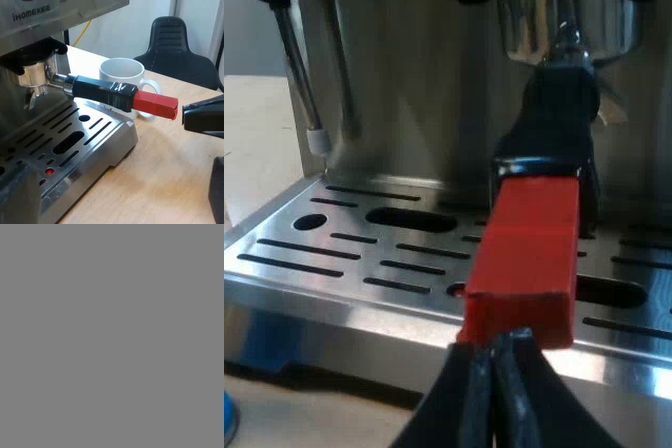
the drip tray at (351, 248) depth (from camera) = 34.1 centimetres.
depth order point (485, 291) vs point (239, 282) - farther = Point (239, 282).
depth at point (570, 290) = 12.2 centimetres.
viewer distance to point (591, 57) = 24.5 centimetres.
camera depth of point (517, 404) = 9.1 centimetres.
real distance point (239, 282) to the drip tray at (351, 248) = 5.7 centimetres.
